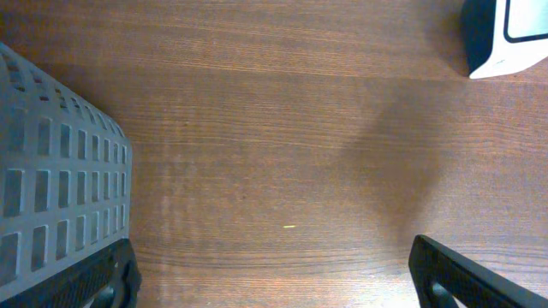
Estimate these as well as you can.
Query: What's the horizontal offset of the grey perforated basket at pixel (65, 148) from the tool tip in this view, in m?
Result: 0.154 metres to the left.
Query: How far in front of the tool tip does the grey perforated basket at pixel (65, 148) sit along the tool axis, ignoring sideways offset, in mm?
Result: 112 millimetres.
